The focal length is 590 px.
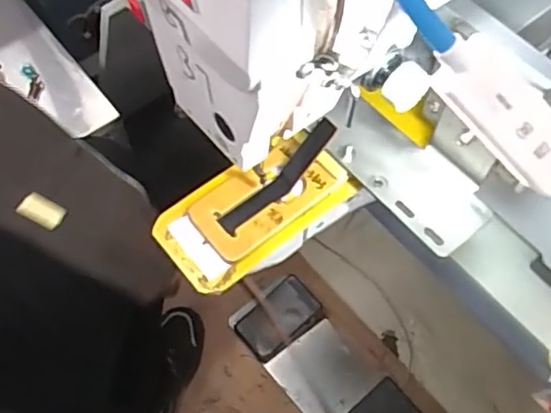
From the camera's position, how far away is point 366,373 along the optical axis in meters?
1.079

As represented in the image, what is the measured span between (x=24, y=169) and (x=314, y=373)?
779 millimetres

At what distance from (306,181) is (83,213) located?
17.2 cm

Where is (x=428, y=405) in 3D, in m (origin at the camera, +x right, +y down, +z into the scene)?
(0.270, 0.352, 1.055)

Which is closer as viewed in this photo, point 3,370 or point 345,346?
point 3,370

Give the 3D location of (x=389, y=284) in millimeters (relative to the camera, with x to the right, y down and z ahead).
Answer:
(229, 157, 1199)

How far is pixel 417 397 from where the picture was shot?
1.069 metres

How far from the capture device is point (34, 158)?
0.434 m

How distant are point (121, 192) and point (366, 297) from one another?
0.788 metres

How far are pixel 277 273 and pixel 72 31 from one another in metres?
0.611

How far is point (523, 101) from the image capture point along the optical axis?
0.717ft

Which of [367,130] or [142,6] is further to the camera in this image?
[367,130]

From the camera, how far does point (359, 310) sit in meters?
1.175

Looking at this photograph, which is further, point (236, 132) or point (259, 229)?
point (259, 229)

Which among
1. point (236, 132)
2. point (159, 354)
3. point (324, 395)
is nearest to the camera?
point (236, 132)

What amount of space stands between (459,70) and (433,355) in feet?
3.325

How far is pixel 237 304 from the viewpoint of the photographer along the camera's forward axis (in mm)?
1113

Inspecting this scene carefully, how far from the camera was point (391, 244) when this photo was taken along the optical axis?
47.31 inches

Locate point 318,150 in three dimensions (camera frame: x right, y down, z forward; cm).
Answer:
(2.9, -3.8, 40.3)

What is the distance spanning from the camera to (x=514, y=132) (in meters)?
0.226

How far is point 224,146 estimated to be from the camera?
1.059 ft

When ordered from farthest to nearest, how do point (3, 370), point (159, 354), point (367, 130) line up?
point (159, 354) → point (3, 370) → point (367, 130)

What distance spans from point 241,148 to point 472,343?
37.58 inches
